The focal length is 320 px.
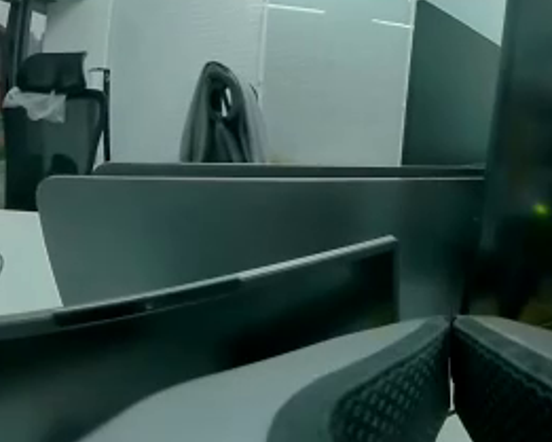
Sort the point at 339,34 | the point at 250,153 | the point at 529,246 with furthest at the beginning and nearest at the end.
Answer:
the point at 339,34 → the point at 250,153 → the point at 529,246

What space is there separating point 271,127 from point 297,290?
248.9 cm

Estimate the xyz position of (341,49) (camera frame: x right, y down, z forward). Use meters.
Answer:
(0.428, -1.359, 2.331)

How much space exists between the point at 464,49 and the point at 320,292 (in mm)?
422

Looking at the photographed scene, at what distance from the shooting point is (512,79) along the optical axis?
0.16 m

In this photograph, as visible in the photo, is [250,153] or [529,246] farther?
[250,153]

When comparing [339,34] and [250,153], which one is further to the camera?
[339,34]

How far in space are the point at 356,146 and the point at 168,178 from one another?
249.4cm

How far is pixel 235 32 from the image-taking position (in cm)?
233.4

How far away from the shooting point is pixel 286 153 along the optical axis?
8.692 ft

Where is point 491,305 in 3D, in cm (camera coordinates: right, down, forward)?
(17.6, 8.3, 23.2)

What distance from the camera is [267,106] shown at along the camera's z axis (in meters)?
2.52

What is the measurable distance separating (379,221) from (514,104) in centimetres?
17.0

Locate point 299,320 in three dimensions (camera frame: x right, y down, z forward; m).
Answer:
(0.012, 0.064, 0.215)

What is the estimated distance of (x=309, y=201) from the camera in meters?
0.30

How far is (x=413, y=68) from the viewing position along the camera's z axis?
34.6 centimetres

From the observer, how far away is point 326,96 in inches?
97.17

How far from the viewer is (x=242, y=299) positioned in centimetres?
19.5

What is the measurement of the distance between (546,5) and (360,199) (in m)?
0.23

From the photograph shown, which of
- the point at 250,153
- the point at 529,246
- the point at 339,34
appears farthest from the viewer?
the point at 339,34

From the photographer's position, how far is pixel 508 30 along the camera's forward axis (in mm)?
148

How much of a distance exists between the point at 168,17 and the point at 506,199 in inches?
109.86
